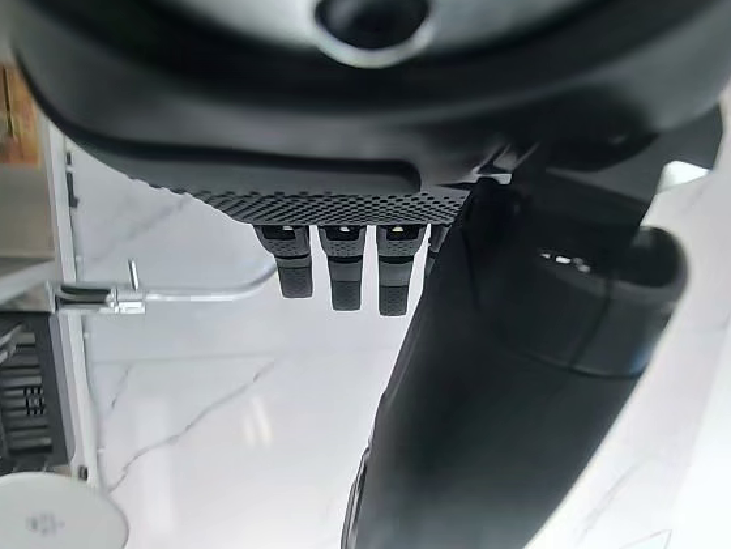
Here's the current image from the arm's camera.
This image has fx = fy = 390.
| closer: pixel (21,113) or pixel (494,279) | Pixel (494,279). |
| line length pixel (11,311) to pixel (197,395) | 12.9 inches. |
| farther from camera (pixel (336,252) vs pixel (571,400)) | Pixel (336,252). |
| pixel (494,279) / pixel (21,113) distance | 24.6 inches. |
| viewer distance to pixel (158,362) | 26.8 inches. |
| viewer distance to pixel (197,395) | 28.2 inches. |
